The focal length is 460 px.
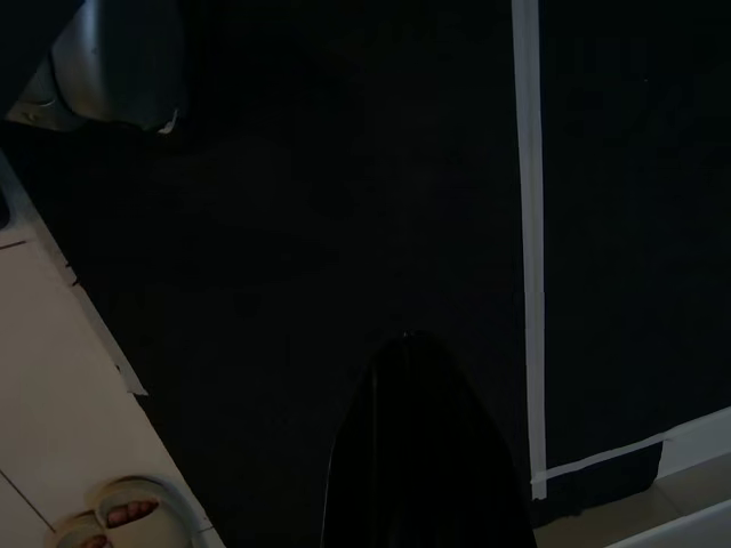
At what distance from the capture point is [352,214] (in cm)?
46.6

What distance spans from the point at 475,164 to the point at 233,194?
0.248m

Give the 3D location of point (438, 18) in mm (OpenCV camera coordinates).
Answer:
(66, -225, 417)

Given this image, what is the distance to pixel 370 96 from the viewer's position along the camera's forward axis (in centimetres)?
42.6

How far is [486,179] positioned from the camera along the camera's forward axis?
49.4 centimetres

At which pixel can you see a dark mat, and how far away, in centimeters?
(344, 206), 46.1 centimeters

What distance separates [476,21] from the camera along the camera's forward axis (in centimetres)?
42.8

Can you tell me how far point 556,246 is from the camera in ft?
1.772

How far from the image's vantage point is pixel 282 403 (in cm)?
54.2

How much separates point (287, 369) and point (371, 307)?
12.0 cm

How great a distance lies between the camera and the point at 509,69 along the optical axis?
1.500 feet

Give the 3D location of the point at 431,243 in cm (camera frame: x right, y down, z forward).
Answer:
(7.1, -2.5, 50.3)

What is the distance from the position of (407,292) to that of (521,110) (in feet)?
0.731

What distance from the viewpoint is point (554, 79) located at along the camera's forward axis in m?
0.458

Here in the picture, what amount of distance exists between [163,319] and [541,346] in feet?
1.504
